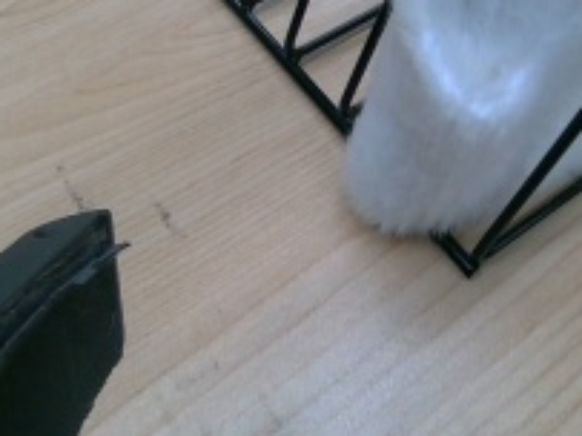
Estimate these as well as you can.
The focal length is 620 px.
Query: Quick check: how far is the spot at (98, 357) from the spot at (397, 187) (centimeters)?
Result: 9.0 cm
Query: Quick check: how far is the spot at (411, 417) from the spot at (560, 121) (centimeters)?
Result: 8.3 cm
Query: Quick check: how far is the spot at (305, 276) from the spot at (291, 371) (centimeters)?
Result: 2.7 cm
